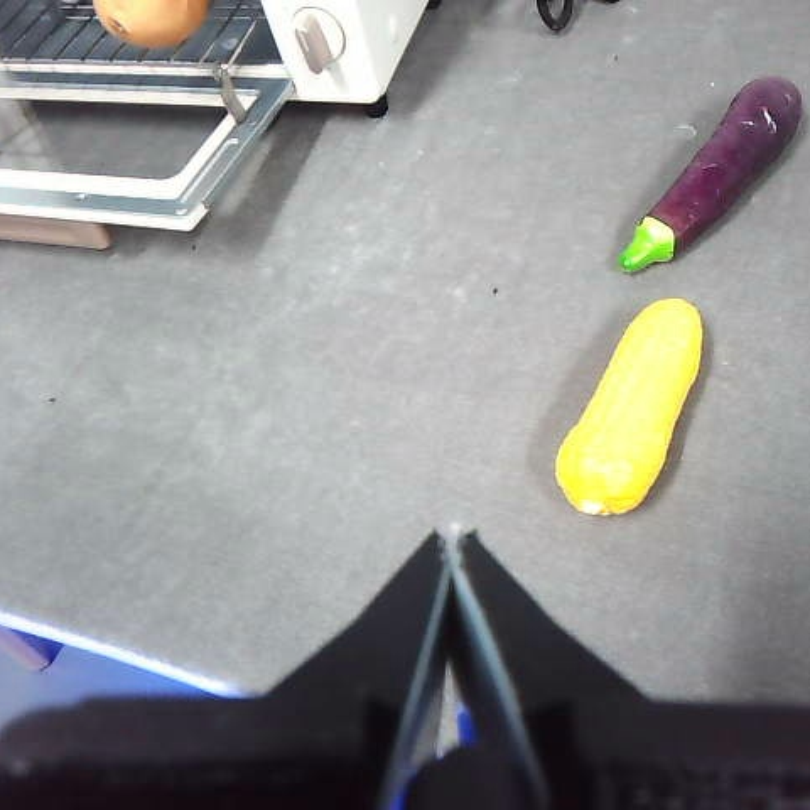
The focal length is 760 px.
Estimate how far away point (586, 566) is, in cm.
36.0
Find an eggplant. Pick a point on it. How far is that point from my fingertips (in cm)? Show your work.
Where the fingertips would meet: pixel (456, 549), depth ≈ 13.4 cm
Eggplant: pixel (760, 122), depth ≈ 45.1 cm
Ahead = object depth − fingertip depth = 45.1 − 13.4 = 31.7 cm
Right of the fingertips ≈ 17.9 cm
Down from the fingertips ≈ -19.2 cm
Total distance = √(ahead² + right² + down²) = √(31.7² + 17.9² + (-19.2)²) = 41.2 cm
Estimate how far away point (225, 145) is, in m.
0.502
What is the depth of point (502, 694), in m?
0.082
